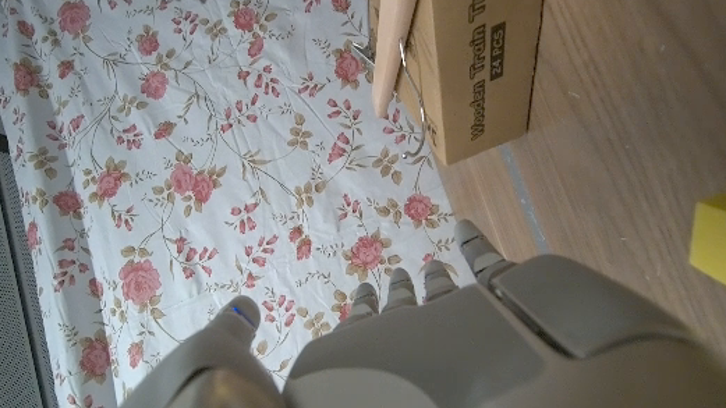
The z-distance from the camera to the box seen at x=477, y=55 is 8.1 inches.
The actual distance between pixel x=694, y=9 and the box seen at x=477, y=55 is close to 3.8 inches.
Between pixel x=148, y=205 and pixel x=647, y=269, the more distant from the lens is pixel x=148, y=205.
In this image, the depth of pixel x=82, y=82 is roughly 26.7 inches.
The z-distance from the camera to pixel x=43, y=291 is 23.4 inches.
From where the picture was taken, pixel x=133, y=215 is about 24.0 inches away.
